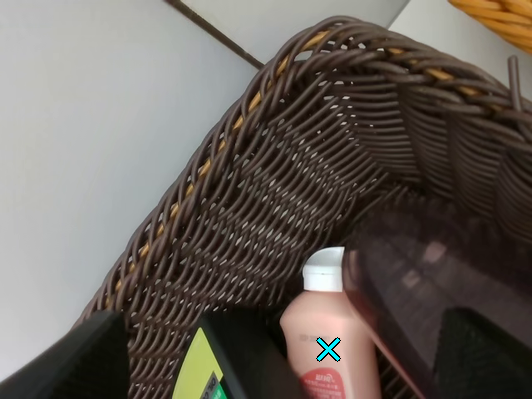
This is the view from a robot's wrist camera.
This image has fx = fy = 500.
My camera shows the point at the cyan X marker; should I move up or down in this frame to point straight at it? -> down
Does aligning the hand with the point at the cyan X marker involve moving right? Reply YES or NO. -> YES.
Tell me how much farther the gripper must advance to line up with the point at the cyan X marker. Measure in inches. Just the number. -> 3.0
